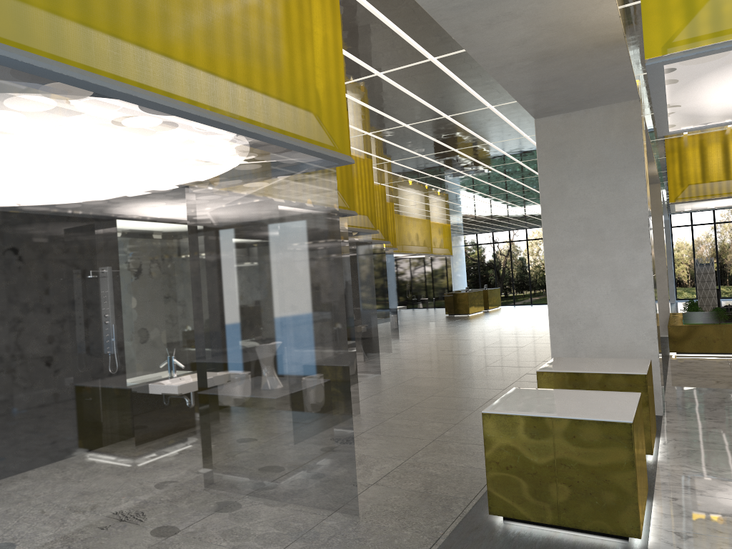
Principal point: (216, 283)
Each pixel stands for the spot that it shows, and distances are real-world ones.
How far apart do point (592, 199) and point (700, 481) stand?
5383mm

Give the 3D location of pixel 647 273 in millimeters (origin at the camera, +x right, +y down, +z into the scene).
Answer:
(7272, -175, 10328)

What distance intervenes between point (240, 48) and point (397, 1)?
10.8 ft

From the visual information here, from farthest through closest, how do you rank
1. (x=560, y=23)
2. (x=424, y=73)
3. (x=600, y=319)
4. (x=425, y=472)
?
(x=600, y=319)
(x=424, y=73)
(x=425, y=472)
(x=560, y=23)

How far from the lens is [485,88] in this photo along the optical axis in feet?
36.2

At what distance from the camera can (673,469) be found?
755 cm

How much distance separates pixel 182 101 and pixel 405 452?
21.9 feet

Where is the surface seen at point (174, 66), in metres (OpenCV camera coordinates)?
(-0.31, -1.57, 4.40)

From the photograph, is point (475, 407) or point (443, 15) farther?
point (475, 407)

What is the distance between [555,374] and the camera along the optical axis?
27.8 ft

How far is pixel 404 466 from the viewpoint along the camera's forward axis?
8.33 m

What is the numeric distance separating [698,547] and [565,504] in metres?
1.07

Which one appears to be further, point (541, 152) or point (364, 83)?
point (541, 152)

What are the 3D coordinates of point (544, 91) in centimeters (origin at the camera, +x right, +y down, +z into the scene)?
(515, -302, 960)

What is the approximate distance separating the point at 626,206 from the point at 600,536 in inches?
272

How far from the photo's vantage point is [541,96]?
387 inches

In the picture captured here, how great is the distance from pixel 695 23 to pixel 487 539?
4.74 metres

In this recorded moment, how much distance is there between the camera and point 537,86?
30.4 feet

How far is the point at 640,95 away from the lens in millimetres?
10666

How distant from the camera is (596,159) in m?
10.7

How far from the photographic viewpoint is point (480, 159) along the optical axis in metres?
17.8

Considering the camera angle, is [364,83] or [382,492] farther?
[364,83]

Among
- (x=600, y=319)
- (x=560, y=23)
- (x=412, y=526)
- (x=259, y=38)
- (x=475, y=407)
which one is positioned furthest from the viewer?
(x=475, y=407)
